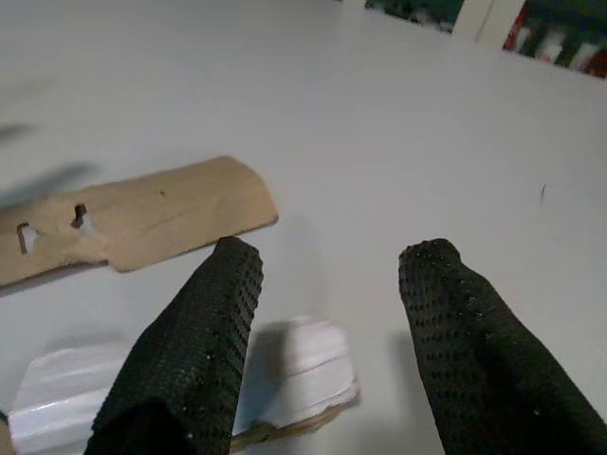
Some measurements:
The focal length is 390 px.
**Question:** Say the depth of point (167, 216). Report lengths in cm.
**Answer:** 17 cm

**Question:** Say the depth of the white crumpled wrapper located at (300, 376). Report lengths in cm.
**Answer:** 12 cm

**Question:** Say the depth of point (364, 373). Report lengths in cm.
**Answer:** 13 cm

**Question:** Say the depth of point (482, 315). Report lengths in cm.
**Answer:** 7 cm

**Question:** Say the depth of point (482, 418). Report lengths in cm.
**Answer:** 6 cm

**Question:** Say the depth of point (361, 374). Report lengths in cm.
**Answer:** 13 cm

